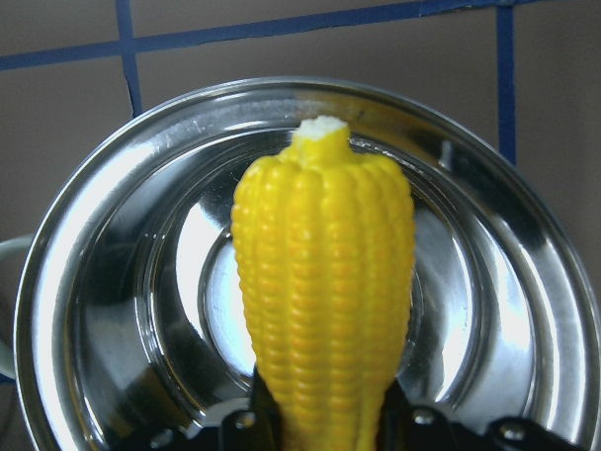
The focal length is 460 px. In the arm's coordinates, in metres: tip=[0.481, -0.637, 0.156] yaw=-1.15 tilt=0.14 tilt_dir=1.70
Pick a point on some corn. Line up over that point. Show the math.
Corn: at (322, 224)
Where the gripper would land: (320, 380)
Error right in the picture ≈ 0.004 m
Error up in the picture ≈ 0.058 m
Picture right, in the arm's axes = (cos(yaw), sin(yaw)) = (cos(-1.15), sin(-1.15)) = (0.408, -0.913)
Picture up, in the arm's axes = (-sin(yaw), cos(yaw)) = (0.913, 0.408)
Move = error right × picture right + error up × picture up = 0.004 × (0.408, -0.913) + 0.058 × (0.913, 0.408) = (0.055, 0.020) m
Goal = tip + move = (0.481, -0.637) + (0.055, 0.020) = (0.536, -0.617) m
Length of the move = √(0.055² + 0.020²) = 0.059 m
Lined up already (within 0.02 m)? 0.059 ≥ 0.02, so no
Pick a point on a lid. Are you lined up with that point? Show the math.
Lid: at (133, 341)
Where the gripper would land: (320, 380)
Error right in the picture ≈ -0.111 m
Error up in the picture ≈ -0.017 m (measured in the arm's xy plane; from this camera angle, the point appears above the landing spot)
Picture right, in the arm's axes = (cos(yaw), sin(yaw)) = (cos(-1.15), sin(-1.15)) = (0.408, -0.913)
Picture up, in the arm's axes = (-sin(yaw), cos(yaw)) = (0.913, 0.408)
Move = error right × picture right + error up × picture up = -0.111 × (0.408, -0.913) + (-0.017) × (0.913, 0.408) = (-0.061, 0.094) m
Goal = tip + move = (0.481, -0.637) + (-0.061, 0.094) = (0.420, -0.543) m
Length of the move = √((-0.061)² + 0.094²) = 0.112 m
Lined up (within 0.02 m)? 0.112 ≥ 0.02, so no
